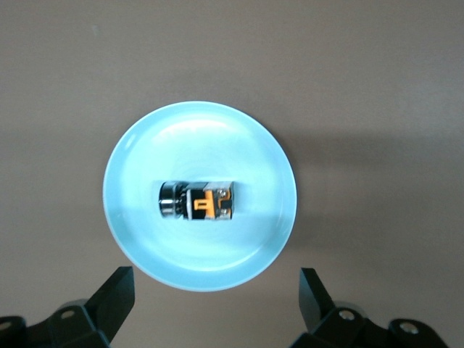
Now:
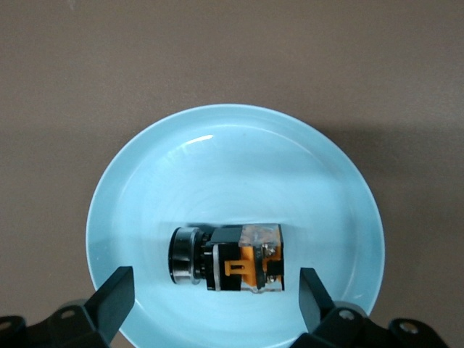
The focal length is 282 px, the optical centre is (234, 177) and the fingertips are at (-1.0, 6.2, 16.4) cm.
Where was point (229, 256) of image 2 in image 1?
[197, 197]
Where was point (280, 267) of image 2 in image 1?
[229, 205]
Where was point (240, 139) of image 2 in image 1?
[208, 125]
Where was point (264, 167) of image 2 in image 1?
[224, 144]
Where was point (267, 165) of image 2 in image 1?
[227, 143]
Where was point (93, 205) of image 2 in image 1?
[108, 167]
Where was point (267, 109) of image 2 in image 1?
[225, 106]
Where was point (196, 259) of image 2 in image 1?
[176, 201]
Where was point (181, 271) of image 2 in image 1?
[167, 209]
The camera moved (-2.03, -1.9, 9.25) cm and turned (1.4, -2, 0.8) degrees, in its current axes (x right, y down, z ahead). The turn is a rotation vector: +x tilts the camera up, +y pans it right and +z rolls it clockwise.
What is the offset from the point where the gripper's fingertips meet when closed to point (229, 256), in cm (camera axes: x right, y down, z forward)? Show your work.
Same point in image 1: (197, 197)
Lens distortion: small
Without the rotation = (197, 197) rotated by (-1.4, 2, -0.8) degrees = (207, 204)
Shift in y = 204 - 256 = -52 px
Pixels from centre = 204 - 177 = 27 px
Depth = (focal length * move down - pixels from centre * move ahead) / shift = (282 * (-1.9) - 27 * 9.25) / (-52) = (-535.8 - 249.75) / (-52) = -785.55 / (-52) = 15.1 cm
Right of the camera = (x - centre x) * depth / focal length = (229 - 234) * 15.1 / 282 = -0.3 cm
Down from the camera = (y - centre y) * depth / focal length = (256 - 177) * 15.1 / 282 = 4.2 cm
Offset = (right, down, depth) - fingertips = (-0.3, 4.2, 15.1) - (-1.0, 6.2, 16.4) = (0.7, -2.0, -1.3) cm
Would closing now pinch that exact spot? no
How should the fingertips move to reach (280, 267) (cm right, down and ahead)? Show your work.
Same point in image 1: (229, 205)
Lens distortion: small
Without the rotation = (229, 205) rotated by (-1.4, 2, -0.8) degrees = (239, 212)
Shift in y = 212 - 267 = -55 px
Pixels from centre = 212 - 177 = 35 px
Depth = (focal length * move down - pixels from centre * move ahead) / shift = (282 * (-1.9) - 35 * 9.25) / (-55) = (-535.8 - 323.75) / (-55) = -859.55 / (-55) = 15.6 cm
Right of the camera = (x - centre x) * depth / focal length = (280 - 234) * 15.6 / 282 = 2.5 cm
Down from the camera = (y - centre y) * depth / focal length = (267 - 177) * 15.6 / 282 = 5.0 cm
Offset = (right, down, depth) - fingertips = (2.5, 5.0, 15.6) - (-1.0, 6.2, 16.4) = (3.5, -1.2, -0.8) cm
Would closing now pinch that exact spot? maybe
